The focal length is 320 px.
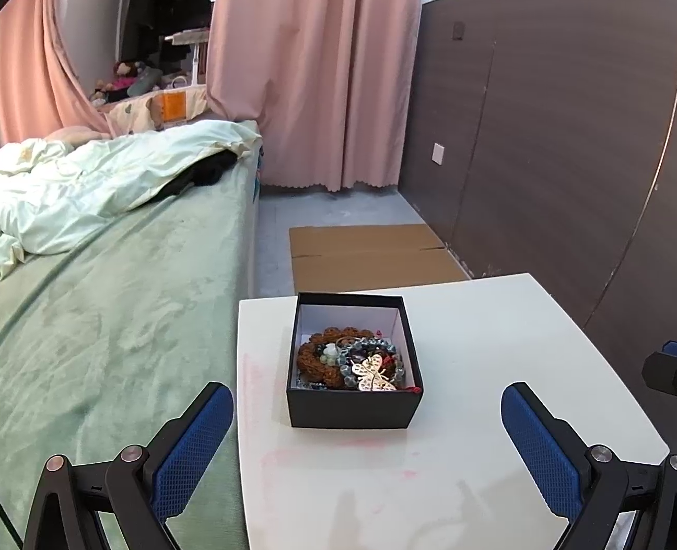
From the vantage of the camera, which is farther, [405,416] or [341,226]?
[341,226]

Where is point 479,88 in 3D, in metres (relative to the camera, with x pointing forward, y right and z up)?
(1.006, 0.524, 0.735)

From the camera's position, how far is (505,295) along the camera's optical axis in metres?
0.419

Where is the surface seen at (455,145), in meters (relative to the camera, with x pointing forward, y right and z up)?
(1.232, 0.489, 0.558)

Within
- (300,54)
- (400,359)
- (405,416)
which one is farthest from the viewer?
(300,54)

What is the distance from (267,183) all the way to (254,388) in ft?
5.110

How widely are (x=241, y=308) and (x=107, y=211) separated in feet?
1.493

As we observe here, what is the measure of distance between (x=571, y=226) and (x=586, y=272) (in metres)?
0.133

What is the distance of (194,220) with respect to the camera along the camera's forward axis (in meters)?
0.572

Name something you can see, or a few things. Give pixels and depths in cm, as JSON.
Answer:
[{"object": "pink-smudged white table", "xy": [493, 346], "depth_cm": 34.1}, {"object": "pale gold butterfly", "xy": [374, 374], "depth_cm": 26.0}, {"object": "black box", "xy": [355, 406], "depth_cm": 23.5}, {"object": "green bed", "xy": [102, 304], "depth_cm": 36.3}]

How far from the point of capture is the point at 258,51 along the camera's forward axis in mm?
1225

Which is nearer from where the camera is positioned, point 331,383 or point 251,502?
point 251,502

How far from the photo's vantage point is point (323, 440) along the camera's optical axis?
0.247 metres

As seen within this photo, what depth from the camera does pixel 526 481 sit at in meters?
0.203

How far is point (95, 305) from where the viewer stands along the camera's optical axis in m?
0.360

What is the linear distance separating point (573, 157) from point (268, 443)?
926 mm

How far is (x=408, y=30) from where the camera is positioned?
1291mm

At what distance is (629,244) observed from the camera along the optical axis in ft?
1.676
